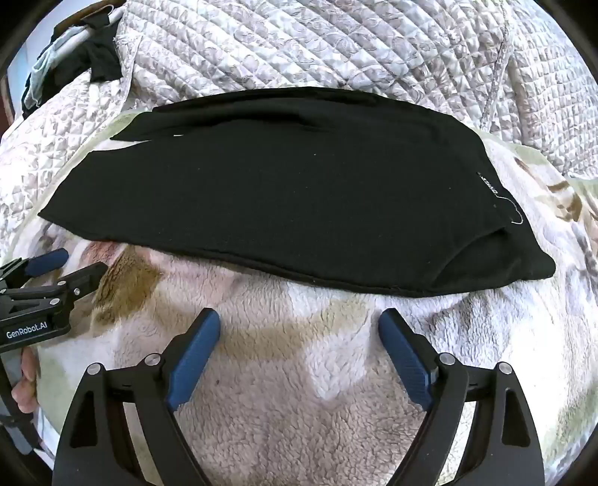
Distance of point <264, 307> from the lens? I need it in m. I'd estimate 0.118m.
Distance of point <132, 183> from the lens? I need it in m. I'd estimate 0.190m.
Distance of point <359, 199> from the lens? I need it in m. I'd estimate 0.157m.
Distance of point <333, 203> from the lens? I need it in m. I'd estimate 0.155m.
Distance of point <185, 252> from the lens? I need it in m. I'd estimate 0.134m.
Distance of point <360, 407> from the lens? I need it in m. I'd estimate 0.081m.
